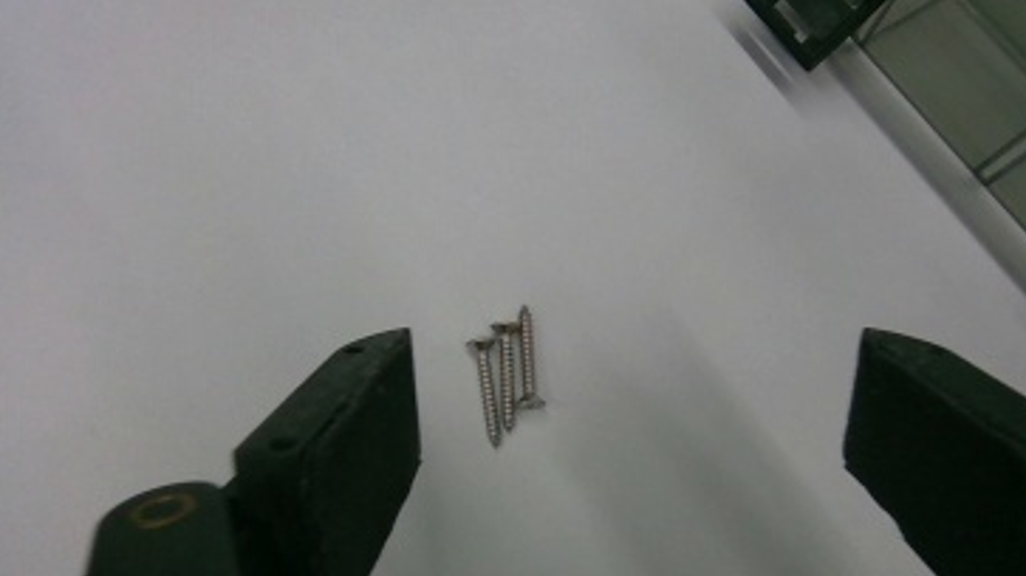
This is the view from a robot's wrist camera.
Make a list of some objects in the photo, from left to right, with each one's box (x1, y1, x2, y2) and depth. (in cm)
metal screw: [466, 336, 500, 446], 14.1 cm
metal screw: [492, 322, 520, 432], 14.2 cm
metal screw: [517, 305, 546, 409], 13.9 cm

